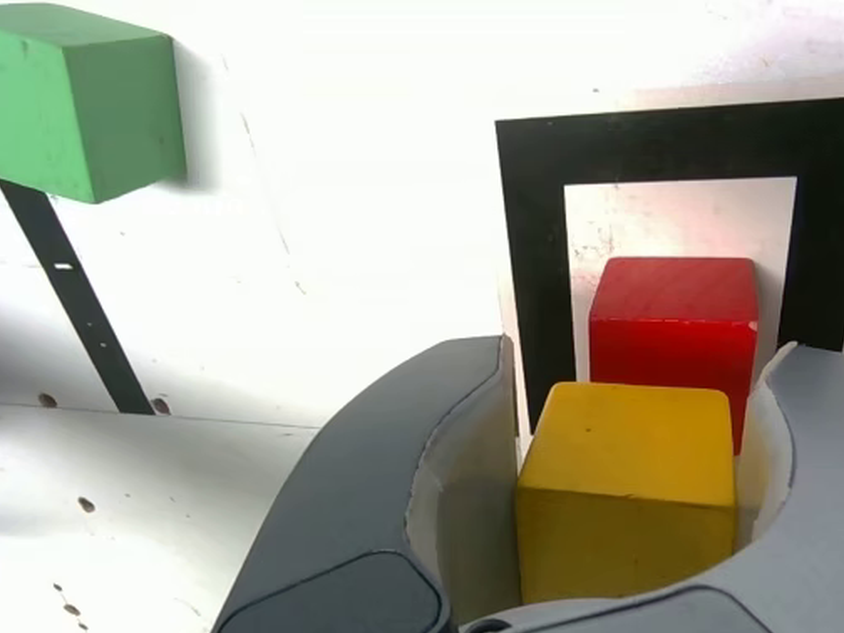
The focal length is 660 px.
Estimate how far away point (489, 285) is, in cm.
20.8
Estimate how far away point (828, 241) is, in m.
0.17
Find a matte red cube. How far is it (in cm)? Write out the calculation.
Position in the image: (677, 324)
Edge pixels: (588, 328), (755, 358)
Apparent span = sqrt((755 - 588)**2 + (358 - 328)**2) = 170 px
Physical span ~ 4.1 cm
Depth = focal length * physical span / apparent span = 660 * 4.1 / 170 = 15.9 cm
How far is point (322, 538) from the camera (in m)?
0.08
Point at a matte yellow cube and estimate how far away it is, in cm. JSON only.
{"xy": [630, 493], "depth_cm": 11.5}
